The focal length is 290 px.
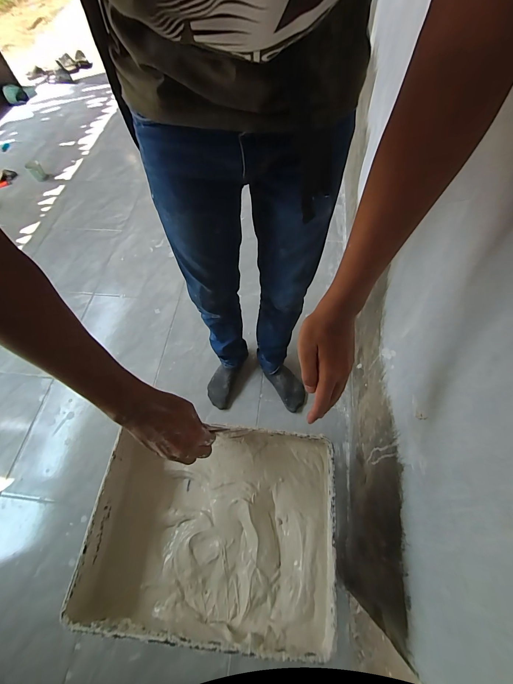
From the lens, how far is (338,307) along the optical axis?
0.339 m

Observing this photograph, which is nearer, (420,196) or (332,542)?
(420,196)

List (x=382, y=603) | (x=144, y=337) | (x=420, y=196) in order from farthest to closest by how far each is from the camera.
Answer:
1. (x=144, y=337)
2. (x=382, y=603)
3. (x=420, y=196)

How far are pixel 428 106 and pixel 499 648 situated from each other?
0.480 metres

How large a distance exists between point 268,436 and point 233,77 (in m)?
0.499

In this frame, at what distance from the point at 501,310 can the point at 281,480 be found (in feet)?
1.227

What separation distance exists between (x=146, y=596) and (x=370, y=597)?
1.524 ft

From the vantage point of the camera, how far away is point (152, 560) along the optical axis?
17.05 inches

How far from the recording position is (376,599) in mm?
567

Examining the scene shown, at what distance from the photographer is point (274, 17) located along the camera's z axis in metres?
0.217

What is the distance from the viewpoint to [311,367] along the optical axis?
348 mm

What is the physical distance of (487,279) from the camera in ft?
1.099

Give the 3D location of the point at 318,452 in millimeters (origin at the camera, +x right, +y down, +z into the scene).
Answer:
(105, 184, 486)

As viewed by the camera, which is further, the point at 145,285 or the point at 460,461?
the point at 145,285

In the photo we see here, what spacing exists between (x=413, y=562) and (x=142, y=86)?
770mm

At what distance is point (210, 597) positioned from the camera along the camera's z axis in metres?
0.415

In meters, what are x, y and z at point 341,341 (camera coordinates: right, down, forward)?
(0.102, -0.001, 0.349)

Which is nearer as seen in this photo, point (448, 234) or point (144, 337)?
point (448, 234)

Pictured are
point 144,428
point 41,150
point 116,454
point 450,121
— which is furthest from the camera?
point 41,150

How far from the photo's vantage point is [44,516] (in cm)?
87.6

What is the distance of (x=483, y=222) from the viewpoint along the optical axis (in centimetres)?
34.9

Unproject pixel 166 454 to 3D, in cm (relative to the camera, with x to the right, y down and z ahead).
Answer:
(-11.3, 14.1, 36.2)

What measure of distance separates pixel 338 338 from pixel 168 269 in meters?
1.136
